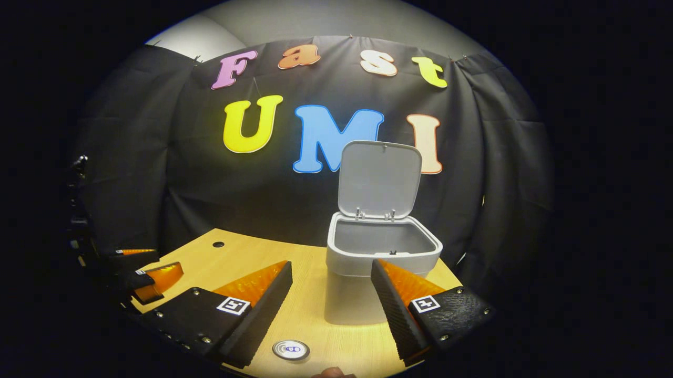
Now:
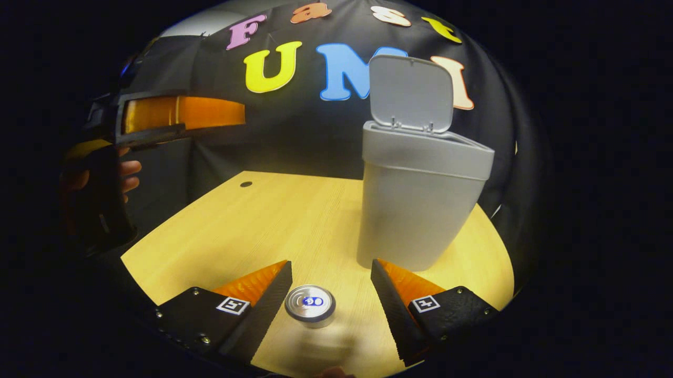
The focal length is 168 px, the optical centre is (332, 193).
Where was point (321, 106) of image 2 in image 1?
[293, 176]
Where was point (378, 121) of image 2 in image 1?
[344, 212]
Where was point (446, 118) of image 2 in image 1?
[408, 201]
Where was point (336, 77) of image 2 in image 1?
[310, 148]
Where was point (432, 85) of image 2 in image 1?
[400, 169]
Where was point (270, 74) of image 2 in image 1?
[247, 132]
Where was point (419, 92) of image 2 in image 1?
[386, 180]
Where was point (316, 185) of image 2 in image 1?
[285, 252]
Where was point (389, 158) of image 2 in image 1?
[347, 270]
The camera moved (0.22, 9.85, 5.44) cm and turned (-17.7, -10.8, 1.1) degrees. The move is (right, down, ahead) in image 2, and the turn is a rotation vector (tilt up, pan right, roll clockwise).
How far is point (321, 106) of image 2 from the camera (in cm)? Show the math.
Match in image 1: (293, 176)
Lens distortion: too large to triangulate
Depth by eye ≈ 54.8 cm
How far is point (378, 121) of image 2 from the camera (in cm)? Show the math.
Match in image 1: (344, 212)
Lens distortion: too large to triangulate
Depth by eye ≈ 32.3 cm
